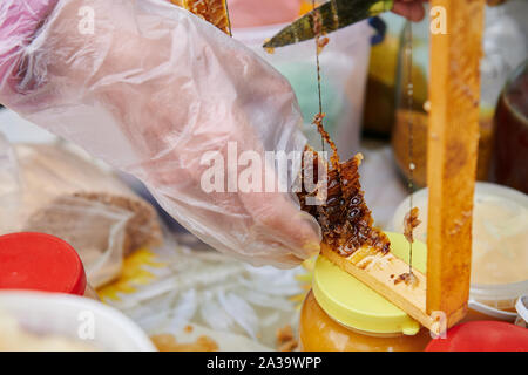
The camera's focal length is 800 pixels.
Width of the white plastic container at x=333, y=79 please.
Answer:
139 millimeters
What is the depth value of the white plastic container at x=333, y=79?
Answer:
858 millimeters
